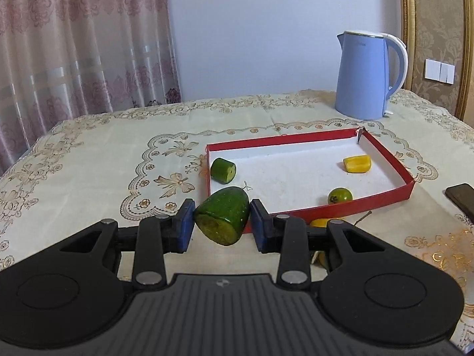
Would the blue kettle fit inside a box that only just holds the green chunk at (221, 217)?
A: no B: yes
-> A
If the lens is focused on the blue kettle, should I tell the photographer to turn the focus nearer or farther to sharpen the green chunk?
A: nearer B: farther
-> A
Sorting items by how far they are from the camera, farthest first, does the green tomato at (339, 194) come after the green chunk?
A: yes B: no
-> B
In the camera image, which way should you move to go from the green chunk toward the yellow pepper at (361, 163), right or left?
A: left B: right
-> B
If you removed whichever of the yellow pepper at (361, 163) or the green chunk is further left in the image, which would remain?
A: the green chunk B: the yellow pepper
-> B
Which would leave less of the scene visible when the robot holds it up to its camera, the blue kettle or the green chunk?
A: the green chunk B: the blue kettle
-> B
